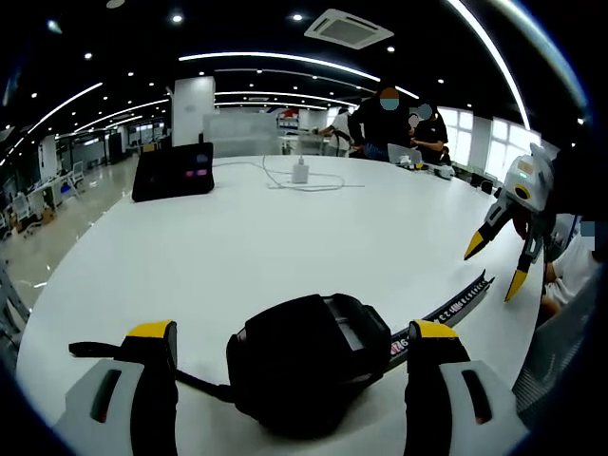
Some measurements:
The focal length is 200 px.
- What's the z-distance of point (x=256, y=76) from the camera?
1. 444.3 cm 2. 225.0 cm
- 1
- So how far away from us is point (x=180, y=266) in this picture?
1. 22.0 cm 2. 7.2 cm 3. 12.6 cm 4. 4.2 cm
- 1
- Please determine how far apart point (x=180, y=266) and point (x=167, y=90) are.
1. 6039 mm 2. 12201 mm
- 1
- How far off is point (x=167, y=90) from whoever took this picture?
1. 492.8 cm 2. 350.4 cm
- 2
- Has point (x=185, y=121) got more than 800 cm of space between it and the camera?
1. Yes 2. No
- 2
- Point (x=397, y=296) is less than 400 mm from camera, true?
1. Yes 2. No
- 1
